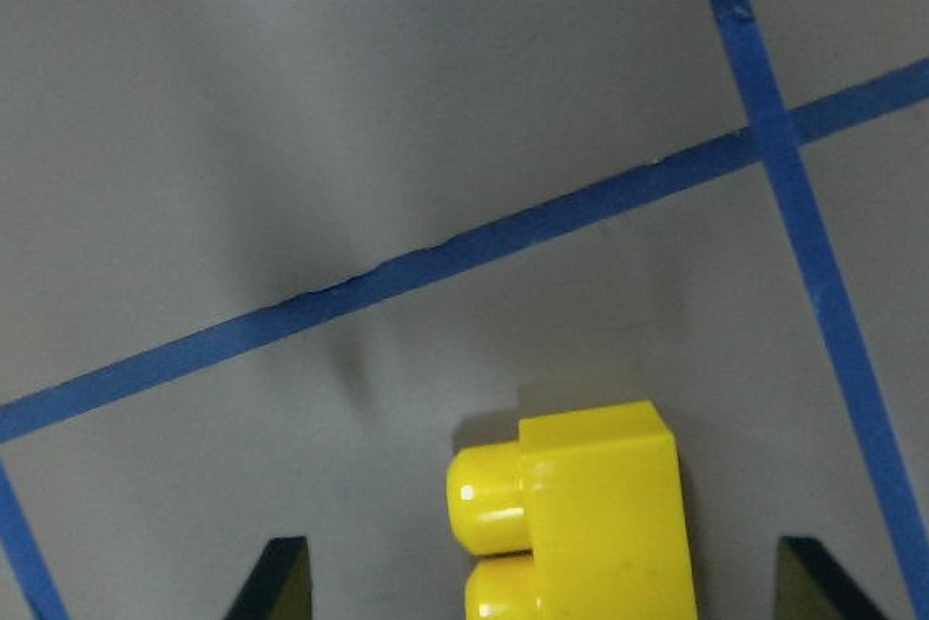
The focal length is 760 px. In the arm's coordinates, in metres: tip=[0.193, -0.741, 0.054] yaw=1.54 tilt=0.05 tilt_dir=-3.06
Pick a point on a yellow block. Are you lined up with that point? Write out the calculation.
Yellow block: pixel (575, 536)
Where the gripper would land: (540, 502)
Gap right in the image ~ 0.008 m
Gap up in the image ~ -0.009 m
Image right, in the arm's axes = (cos(yaw), sin(yaw)) = (cos(1.54), sin(1.54)) = (0.031, 1.000)
Image up, in the arm's axes = (-sin(yaw), cos(yaw)) = (-1.000, 0.031)
Move = gap right * image right + gap up * image up = 0.008 * (0.031, 1.000) + (-0.009) * (-1.000, 0.031) = (0.009, 0.008) m
New position = tip + move = (0.193, -0.741) + (0.009, 0.008) = (0.202, -0.733) m
Length of the move = sqrt(0.009**2 + 0.008**2) = 0.012 m
Lined up (within 0.02 m)? 0.012 < 0.02, so yes
